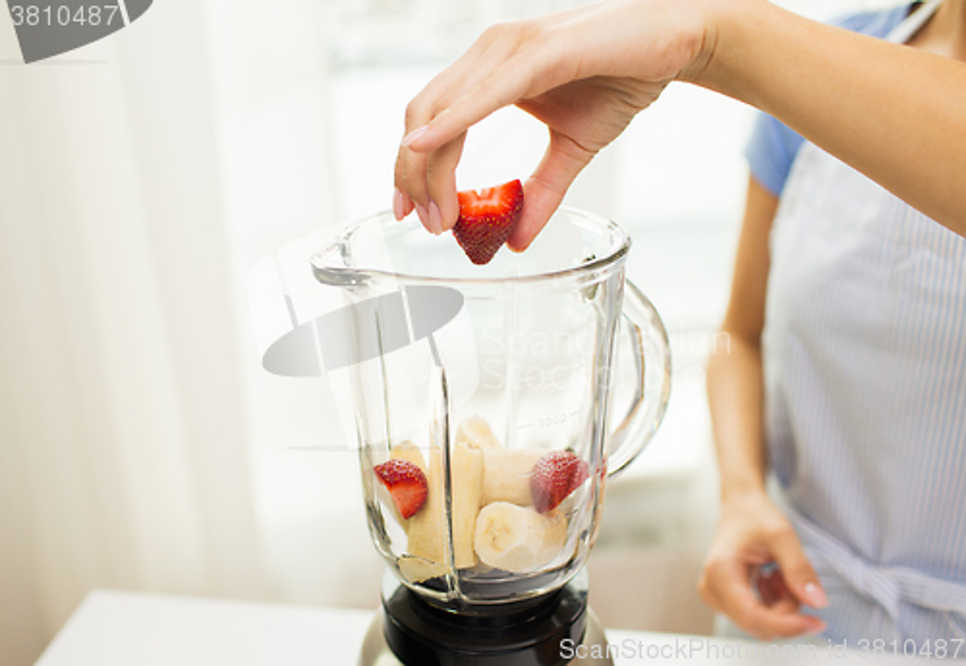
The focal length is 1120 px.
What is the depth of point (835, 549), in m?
0.80
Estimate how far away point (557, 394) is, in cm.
54.1
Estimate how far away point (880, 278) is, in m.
0.74
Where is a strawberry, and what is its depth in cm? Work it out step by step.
Pixel: (487, 219)
Endpoints: (466, 255), (512, 180)
Size in the image = sqrt((512 - 466)^2 + (255 - 180)^2) = 88 px
Actual size: about 4.1 cm
Depth = focal length * actual size / size in the image = 1120 * 4.1 / 88 = 52.2 cm
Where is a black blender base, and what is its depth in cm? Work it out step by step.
Pixel: (389, 659)
Endpoints: (362, 649), (605, 645)
Size in the image = sqrt((605 - 362)^2 + (649 - 645)^2) = 243 px
Actual size: about 12.2 cm
Depth = focal length * actual size / size in the image = 1120 * 12.2 / 243 = 56.2 cm
